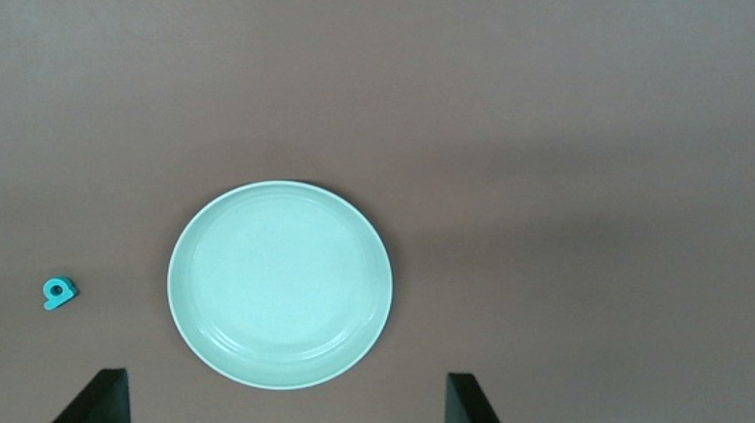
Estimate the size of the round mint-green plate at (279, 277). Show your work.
True span: about 19.7 cm
Opposite edges: (167, 285), (390, 285)
Span in pixels = 390 - 167 = 223 px
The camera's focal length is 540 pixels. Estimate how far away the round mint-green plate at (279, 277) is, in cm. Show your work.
Distance = focal length * true span / span in pixels = 540 * 19.7 / 223 = 47.7 cm
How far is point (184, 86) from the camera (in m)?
0.460
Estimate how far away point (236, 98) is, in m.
0.463
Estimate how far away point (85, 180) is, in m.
0.478
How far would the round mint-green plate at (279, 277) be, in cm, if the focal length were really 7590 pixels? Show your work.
Distance = focal length * true span / span in pixels = 7590 * 19.7 / 223 = 670.5 cm
